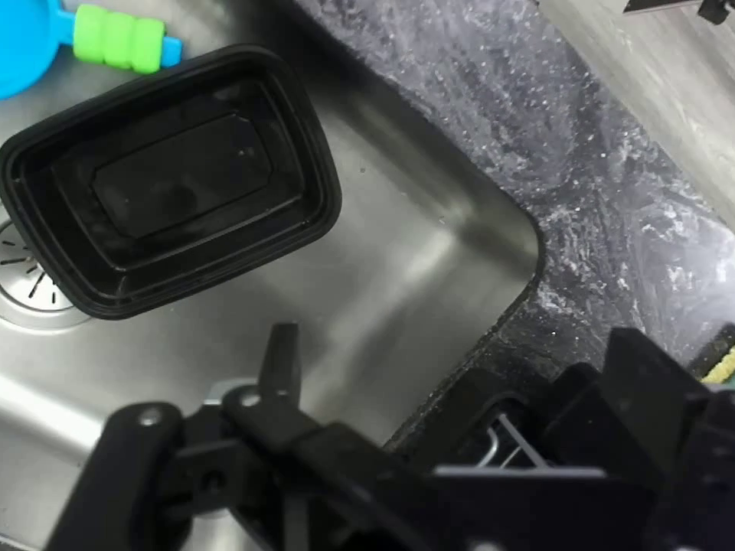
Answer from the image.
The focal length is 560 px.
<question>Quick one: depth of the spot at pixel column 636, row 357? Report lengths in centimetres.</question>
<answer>14.7 cm</answer>
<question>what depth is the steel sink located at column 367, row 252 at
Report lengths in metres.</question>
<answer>0.491 m</answer>
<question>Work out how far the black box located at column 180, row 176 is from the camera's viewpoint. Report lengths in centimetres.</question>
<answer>43.3 cm</answer>
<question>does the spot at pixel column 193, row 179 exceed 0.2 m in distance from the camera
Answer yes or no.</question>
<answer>Yes</answer>
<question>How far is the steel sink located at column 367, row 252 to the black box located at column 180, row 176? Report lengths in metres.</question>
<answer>0.166 m</answer>
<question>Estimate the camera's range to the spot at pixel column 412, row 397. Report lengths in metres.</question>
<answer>0.434 m</answer>
